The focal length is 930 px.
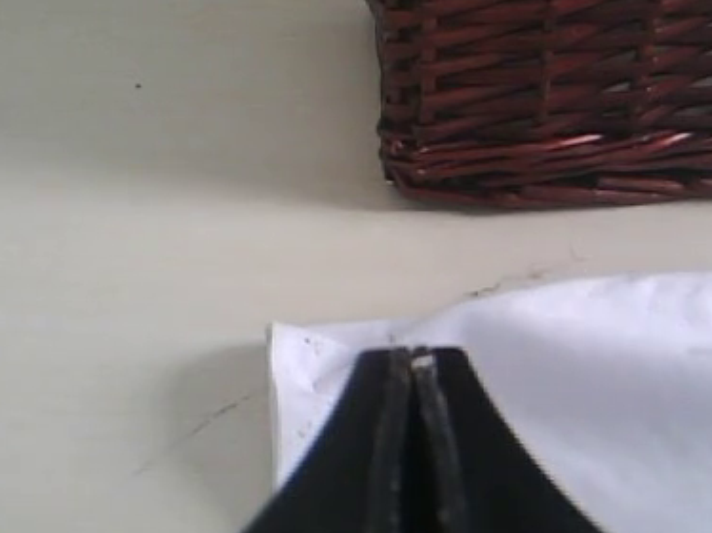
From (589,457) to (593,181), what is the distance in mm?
137

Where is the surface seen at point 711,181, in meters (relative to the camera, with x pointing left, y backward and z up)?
(-0.158, -0.411, 0.038)

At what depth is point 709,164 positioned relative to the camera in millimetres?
405

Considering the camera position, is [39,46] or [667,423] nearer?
[667,423]

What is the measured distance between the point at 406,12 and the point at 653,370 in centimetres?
16.5

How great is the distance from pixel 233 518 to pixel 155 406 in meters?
0.056

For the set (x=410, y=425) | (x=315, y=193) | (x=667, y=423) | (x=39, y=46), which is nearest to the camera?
(x=410, y=425)

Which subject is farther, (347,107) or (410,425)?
(347,107)

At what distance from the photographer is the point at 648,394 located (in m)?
0.337

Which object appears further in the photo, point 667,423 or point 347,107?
point 347,107

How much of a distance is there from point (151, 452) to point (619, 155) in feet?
0.731

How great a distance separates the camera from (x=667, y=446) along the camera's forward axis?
0.320 m

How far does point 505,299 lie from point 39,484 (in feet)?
0.590

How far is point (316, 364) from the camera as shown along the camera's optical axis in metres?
0.354

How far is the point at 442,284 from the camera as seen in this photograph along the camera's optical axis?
385 millimetres

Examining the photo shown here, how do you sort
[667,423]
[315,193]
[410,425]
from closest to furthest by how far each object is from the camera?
[410,425]
[667,423]
[315,193]

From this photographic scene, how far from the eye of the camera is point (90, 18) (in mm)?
577

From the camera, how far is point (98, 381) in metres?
0.353

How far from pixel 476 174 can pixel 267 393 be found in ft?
0.435

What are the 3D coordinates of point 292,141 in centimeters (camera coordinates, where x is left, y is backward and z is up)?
(3.2, -46.7, 6.2)

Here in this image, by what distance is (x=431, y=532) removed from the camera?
93 mm

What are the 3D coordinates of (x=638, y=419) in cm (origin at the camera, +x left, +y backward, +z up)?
(-9.8, -32.9, -5.3)

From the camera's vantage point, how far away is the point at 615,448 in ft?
1.050
